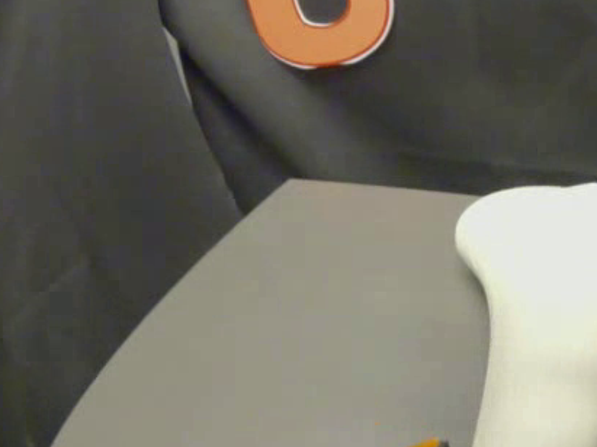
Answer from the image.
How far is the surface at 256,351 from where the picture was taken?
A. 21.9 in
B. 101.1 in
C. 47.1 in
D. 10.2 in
D
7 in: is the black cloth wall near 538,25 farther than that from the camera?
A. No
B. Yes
B
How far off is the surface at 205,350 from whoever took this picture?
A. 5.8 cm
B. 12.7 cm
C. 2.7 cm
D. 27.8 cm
D
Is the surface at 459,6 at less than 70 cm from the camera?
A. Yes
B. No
A
